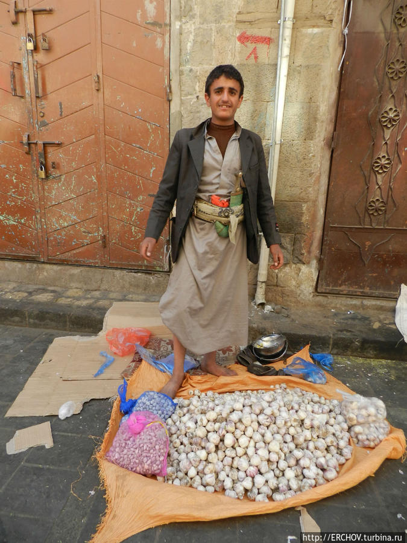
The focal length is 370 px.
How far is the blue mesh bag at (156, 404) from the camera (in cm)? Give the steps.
Endpoints: (136, 399), (174, 410)
Physical span ≈ 25.7 cm
Span in the image = √((174 - 136)² + (410 - 399)²) = 40 px
Depth = focal length · physical span / span in the image = 370 · 25.7 / 40 = 237.7 cm
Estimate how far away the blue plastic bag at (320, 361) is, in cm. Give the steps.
Endpoints: (310, 357), (333, 357)
Physical span ≈ 19.9 cm
Span in the image = 333 - 310 = 23 px
Depth = focal length · physical span / span in the image = 370 · 19.9 / 23 = 320.1 cm
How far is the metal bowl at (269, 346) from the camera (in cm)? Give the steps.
Endpoints: (252, 350), (286, 341)
Physical span ≈ 29.8 cm
Span in the image = √((286 - 252)² + (350 - 341)²) = 35 px
Depth = focal length · physical span / span in the image = 370 · 29.8 / 35 = 315.0 cm
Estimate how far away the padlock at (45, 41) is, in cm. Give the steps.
Endpoints: (43, 33), (45, 50)
Physical span ≈ 17.8 cm
Span in the image = √((45 - 43)² + (50 - 33)²) = 17 px
Depth = focal length · physical span / span in the image = 370 · 17.8 / 17 = 387.4 cm
